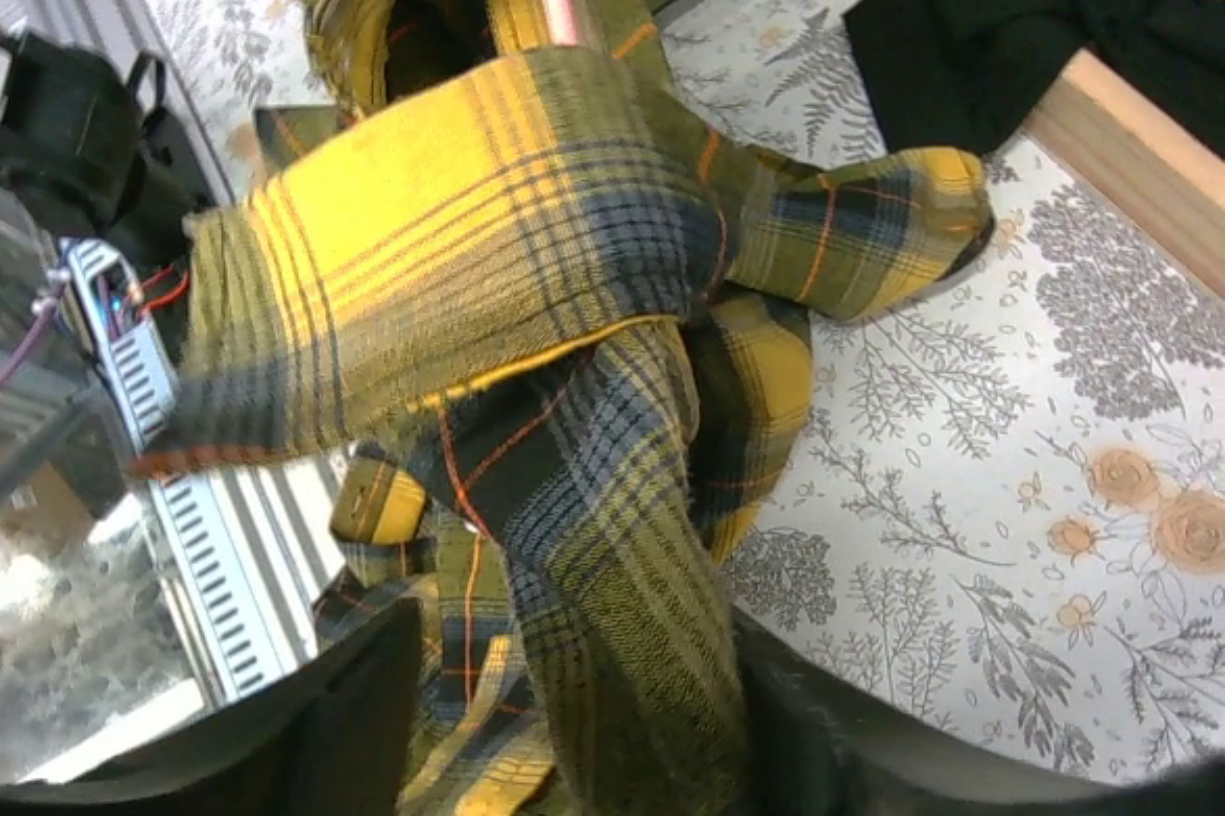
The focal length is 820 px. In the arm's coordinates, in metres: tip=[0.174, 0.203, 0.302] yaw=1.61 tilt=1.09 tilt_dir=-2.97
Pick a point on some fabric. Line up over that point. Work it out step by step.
Fabric: pixel (958, 69)
Spot straight below the gripper: (560, 608)
Error right in the picture ≈ 0.148 m
Error up in the picture ≈ 0.299 m
Picture right, in the arm's axes = (cos(yaw), sin(yaw)) = (cos(1.61), sin(1.61)) = (-0.039, 0.999)
Picture up, in the arm's axes = (-sin(yaw), cos(yaw)) = (-0.999, -0.039)
Move = error right * picture right + error up * picture up = 0.148 * (-0.039, 0.999) + 0.299 * (-0.999, -0.039) = (-0.304, 0.136) m
Goal = tip + move = (0.174, 0.203) + (-0.304, 0.136) = (-0.130, 0.339) m
Distance to move = sqrt((-0.304)^2 + 0.136^2) = 0.333 m
Lined up before moving (within 0.02 m)? 0.333 >= 0.02, so no
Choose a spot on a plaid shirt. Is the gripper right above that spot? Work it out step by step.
Plaid shirt: pixel (531, 286)
Spot straight below the gripper: (560, 608)
Error right in the picture ≈ 0.006 m, after correcting for the viewing angle (in raw pixels, the point is left of the landing spot)
Error up in the picture ≈ 0.043 m
Picture right, in the arm's axes = (cos(yaw), sin(yaw)) = (cos(1.61), sin(1.61)) = (-0.039, 0.999)
Picture up, in the arm's axes = (-sin(yaw), cos(yaw)) = (-0.999, -0.039)
Move = error right * picture right + error up * picture up = 0.006 * (-0.039, 0.999) + 0.043 * (-0.999, -0.039) = (-0.043, 0.004) m
Goal = tip + move = (0.174, 0.203) + (-0.043, 0.004) = (0.131, 0.207) m
Distance to move = sqrt((-0.043)^2 + 0.004^2) = 0.043 m
Lined up (within 0.02 m)? 0.043 >= 0.02, so no
